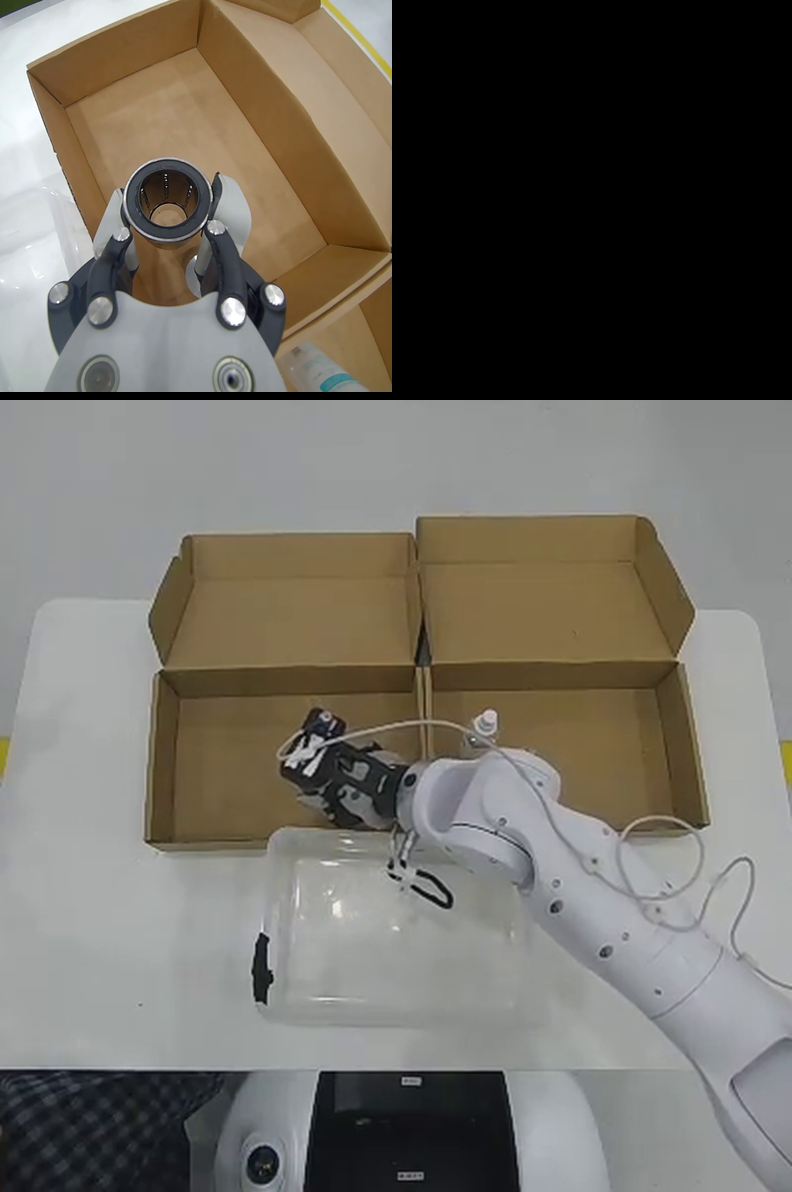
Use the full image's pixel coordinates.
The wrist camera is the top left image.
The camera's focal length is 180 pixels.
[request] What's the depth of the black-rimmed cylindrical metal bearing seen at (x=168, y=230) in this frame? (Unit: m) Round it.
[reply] 0.10
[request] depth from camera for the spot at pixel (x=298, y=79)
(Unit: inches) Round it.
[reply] 7
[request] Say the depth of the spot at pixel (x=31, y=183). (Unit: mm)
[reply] 191
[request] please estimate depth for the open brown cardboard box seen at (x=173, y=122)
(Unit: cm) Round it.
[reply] 21
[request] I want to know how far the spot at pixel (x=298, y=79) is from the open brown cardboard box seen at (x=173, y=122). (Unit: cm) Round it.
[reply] 14
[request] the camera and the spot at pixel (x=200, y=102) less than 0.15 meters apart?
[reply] no
